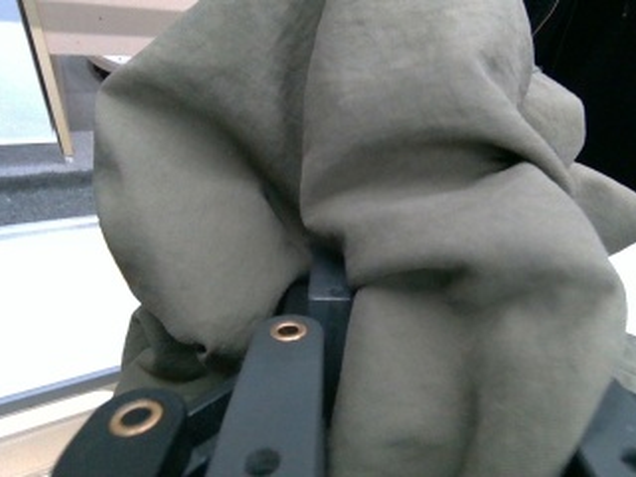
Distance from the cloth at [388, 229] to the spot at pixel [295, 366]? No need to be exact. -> 3 centimeters.
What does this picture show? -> A dark robotic gripper holds a bunched-up piece of grey-green fabric above a white surface.
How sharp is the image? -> Slightly soft and grainy
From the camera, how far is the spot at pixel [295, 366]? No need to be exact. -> 7 centimeters.
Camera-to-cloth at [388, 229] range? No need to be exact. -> 7 centimeters.
